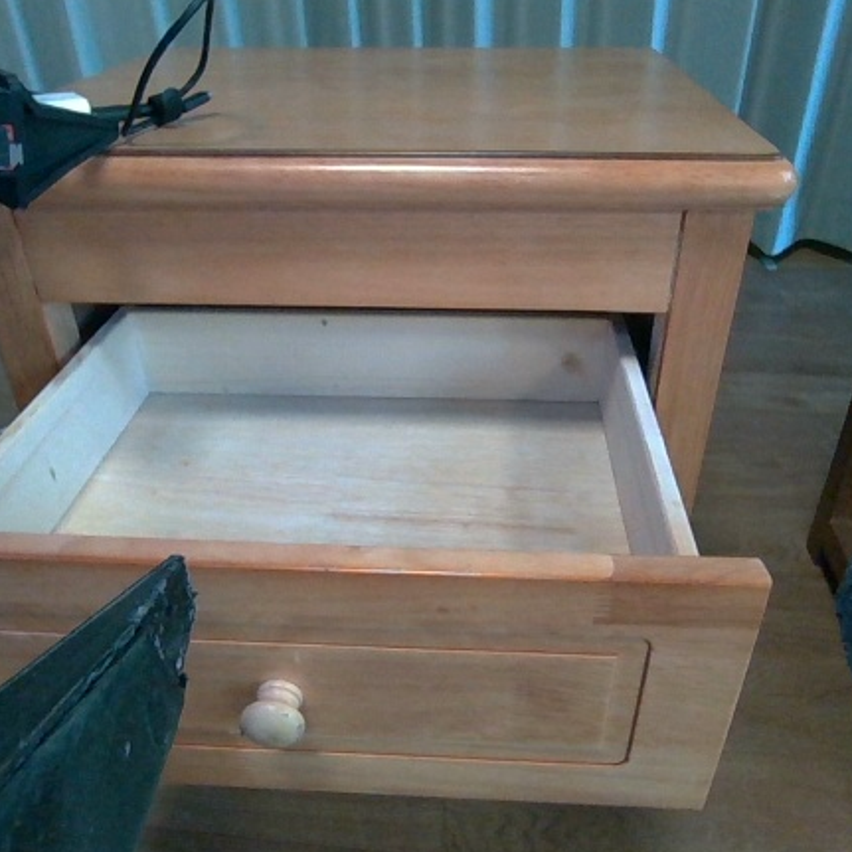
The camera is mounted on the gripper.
Compute the distance from the fingertips to the open drawer located at <356, 471>. A rough figure will do. Use a full sentence.
The gap between the jaw tips and the open drawer located at <356, 471> is about 16 inches.

